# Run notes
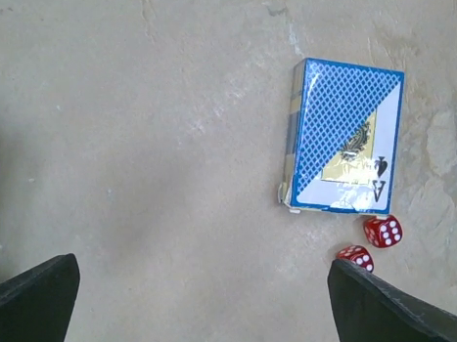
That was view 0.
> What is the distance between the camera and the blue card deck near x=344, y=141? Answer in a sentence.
The camera is separated from the blue card deck near x=344, y=141 by 0.257 m.
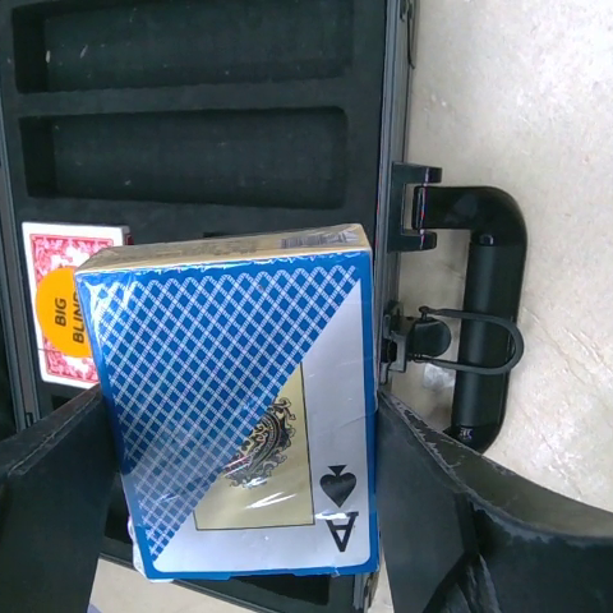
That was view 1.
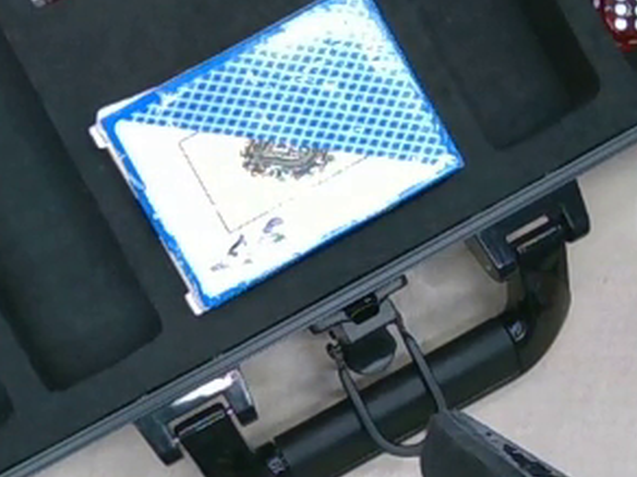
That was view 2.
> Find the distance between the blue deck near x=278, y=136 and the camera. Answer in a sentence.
From the viewpoint of this photo, the blue deck near x=278, y=136 is 0.282 m away.
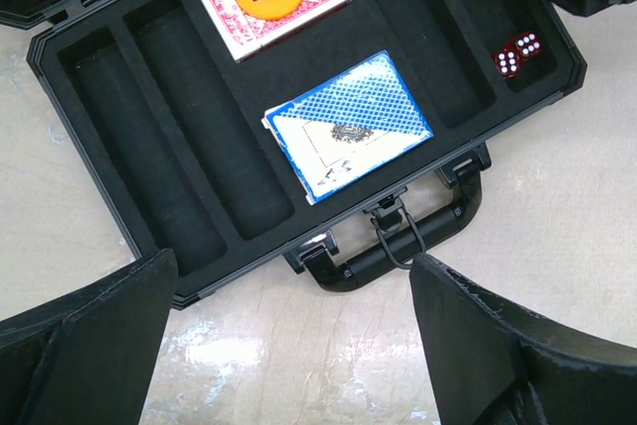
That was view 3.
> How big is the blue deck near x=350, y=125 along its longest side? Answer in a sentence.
At full length, the blue deck near x=350, y=125 measures close to 0.091 m.
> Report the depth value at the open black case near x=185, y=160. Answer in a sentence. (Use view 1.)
From the lens, the open black case near x=185, y=160 is about 0.276 m away.
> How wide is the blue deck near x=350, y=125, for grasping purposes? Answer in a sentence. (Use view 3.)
The span of the blue deck near x=350, y=125 from edge to edge is 0.065 m.
